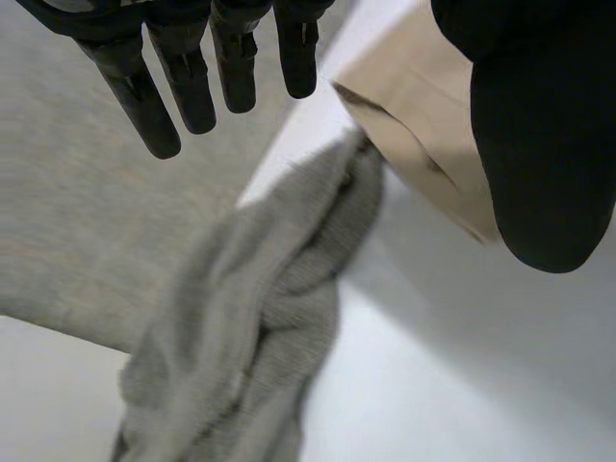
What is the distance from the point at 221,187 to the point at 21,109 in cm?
26.8

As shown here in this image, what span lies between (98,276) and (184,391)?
0.355 m

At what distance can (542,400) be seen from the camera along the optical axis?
0.129 metres

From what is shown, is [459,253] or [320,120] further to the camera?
[320,120]

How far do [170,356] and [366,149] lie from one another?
274 mm

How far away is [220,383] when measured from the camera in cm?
24.0

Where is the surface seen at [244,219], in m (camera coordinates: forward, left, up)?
(0.323, 0.055, 0.012)

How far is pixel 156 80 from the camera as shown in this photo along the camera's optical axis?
512 mm

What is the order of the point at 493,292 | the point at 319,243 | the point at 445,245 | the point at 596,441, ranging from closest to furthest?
the point at 596,441 < the point at 493,292 < the point at 445,245 < the point at 319,243

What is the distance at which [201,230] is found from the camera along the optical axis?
59.5cm

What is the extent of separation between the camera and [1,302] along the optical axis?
529 mm

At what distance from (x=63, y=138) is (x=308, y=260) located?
0.436 metres

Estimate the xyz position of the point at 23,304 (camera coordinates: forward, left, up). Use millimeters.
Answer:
(539, 411, -101)

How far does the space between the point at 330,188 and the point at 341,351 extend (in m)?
0.106

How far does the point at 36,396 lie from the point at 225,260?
306mm

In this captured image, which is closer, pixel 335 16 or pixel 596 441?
pixel 596 441

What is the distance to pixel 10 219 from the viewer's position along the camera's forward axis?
503 mm

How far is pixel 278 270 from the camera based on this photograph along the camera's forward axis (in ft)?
0.800

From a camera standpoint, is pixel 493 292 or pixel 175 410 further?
pixel 175 410

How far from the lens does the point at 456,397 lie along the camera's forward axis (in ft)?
0.501

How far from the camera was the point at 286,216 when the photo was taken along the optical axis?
0.930 feet

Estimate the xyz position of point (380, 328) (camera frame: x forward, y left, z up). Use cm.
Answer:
(20.4, -3.9, -5.1)

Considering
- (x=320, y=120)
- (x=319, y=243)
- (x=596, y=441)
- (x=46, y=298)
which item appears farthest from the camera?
(x=46, y=298)
